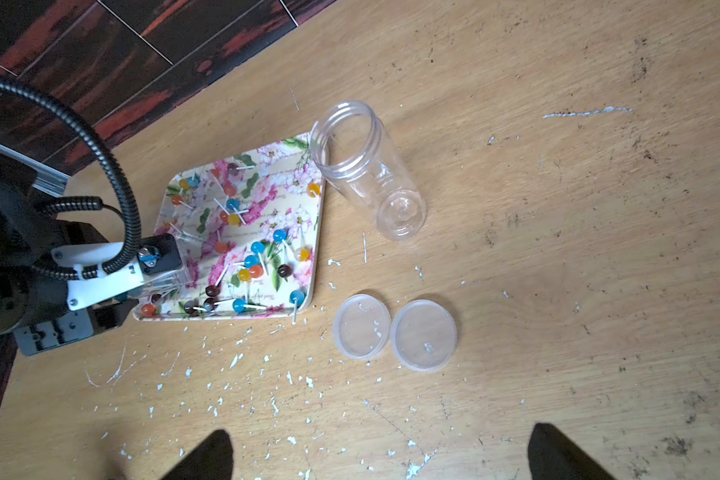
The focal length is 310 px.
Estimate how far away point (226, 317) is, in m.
0.349
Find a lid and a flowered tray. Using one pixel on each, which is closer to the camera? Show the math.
Lid: pixel (423, 326), depth: about 26.5 cm
Flowered tray: pixel (270, 179), depth: about 40.1 cm
Depths: 26.5 < 40.1
Closer to the camera: lid
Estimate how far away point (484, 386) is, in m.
0.234
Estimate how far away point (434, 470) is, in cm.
23.2
